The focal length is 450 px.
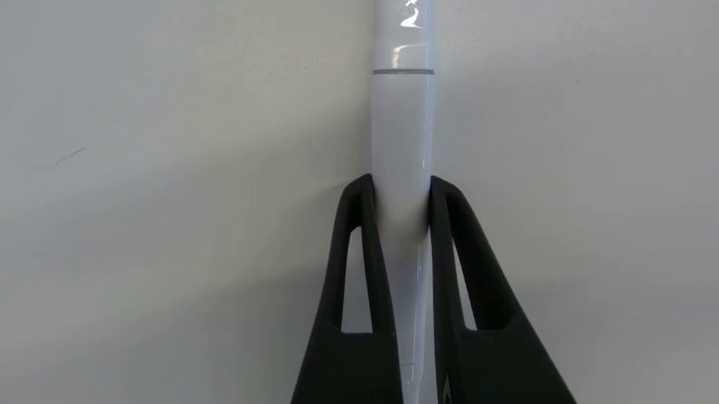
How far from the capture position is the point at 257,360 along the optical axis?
0.15m

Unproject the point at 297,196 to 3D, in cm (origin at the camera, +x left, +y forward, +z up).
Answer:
(1.9, 13.5, 0.2)

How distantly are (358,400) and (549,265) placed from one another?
0.291 feet

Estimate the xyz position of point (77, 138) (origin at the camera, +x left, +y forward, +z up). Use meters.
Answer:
(0.084, 0.135, 0.019)

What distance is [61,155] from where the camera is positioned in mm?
136

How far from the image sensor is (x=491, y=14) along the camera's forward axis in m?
0.12

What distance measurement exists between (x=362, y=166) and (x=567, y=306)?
77mm

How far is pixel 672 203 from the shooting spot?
128 mm

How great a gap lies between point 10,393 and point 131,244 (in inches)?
2.89

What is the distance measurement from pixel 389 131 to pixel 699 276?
0.11m

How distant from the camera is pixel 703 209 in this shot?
128 mm

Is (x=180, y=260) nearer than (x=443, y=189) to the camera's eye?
No

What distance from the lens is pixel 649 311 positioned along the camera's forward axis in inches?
5.32

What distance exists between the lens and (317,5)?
12.4 cm

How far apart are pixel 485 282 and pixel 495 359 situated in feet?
0.07

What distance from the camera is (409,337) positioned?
12.6 cm

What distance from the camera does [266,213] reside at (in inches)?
5.36

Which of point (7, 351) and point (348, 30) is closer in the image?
point (348, 30)

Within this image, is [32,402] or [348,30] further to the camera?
[32,402]

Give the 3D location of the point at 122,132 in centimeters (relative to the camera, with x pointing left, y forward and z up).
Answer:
(7.0, 13.4, 2.1)

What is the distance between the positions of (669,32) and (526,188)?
56 mm
